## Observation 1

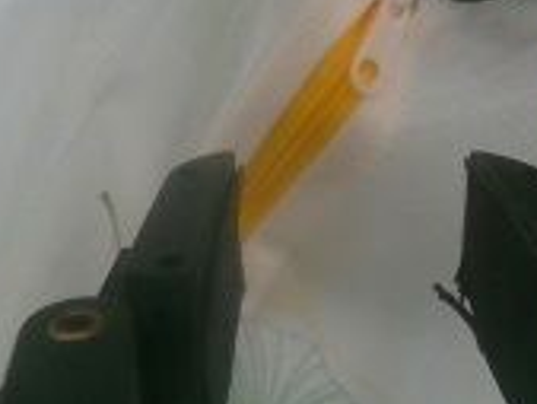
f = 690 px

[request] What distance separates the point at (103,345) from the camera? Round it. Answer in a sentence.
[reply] From where the picture was taken, the point at (103,345) is about 7 cm away.
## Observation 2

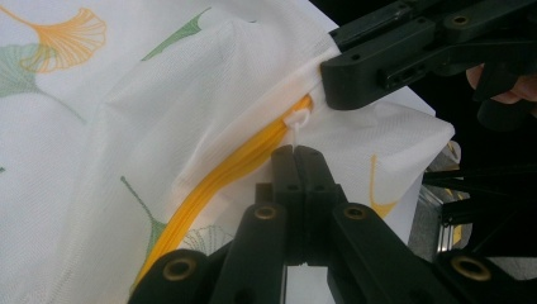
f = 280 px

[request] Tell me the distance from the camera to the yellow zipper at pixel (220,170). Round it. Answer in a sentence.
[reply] From where the picture was taken, the yellow zipper at pixel (220,170) is about 12 cm away.
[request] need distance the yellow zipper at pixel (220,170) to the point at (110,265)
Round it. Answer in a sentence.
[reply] The distance from the yellow zipper at pixel (220,170) to the point at (110,265) is 5 cm.
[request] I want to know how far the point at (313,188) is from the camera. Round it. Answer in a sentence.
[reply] From the lens, the point at (313,188) is about 8 cm away.
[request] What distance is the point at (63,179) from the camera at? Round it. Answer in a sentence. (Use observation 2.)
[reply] The distance between the lens and the point at (63,179) is 13 cm.
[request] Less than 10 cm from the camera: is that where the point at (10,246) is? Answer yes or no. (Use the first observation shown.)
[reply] No
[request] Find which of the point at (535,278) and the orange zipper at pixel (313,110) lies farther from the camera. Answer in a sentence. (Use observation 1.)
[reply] As for the point at (535,278) and the orange zipper at pixel (313,110), the farther away is the orange zipper at pixel (313,110).
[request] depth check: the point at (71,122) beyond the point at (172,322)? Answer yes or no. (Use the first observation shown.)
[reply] Yes
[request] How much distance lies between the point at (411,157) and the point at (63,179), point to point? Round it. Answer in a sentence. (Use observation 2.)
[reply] The point at (63,179) lies at a distance from the point at (411,157) of about 18 cm.
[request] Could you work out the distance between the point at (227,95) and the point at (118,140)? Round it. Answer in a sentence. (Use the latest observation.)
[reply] The estimated distance from the point at (118,140) to the point at (227,95) is 6 cm.
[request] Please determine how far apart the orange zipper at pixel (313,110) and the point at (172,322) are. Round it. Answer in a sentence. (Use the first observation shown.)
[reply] A string stretched from the orange zipper at pixel (313,110) to the point at (172,322) would measure 8 cm.
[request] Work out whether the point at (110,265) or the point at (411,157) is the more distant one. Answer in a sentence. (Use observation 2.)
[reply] Comparing how far the point at (110,265) and the point at (411,157) are from the camera, the farther is the point at (411,157).
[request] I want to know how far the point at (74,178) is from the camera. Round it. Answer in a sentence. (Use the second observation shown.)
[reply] The point at (74,178) lies at roughly 14 cm from the camera.
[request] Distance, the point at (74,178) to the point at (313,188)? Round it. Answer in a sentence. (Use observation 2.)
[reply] The point at (313,188) lies at a distance from the point at (74,178) of about 12 cm.
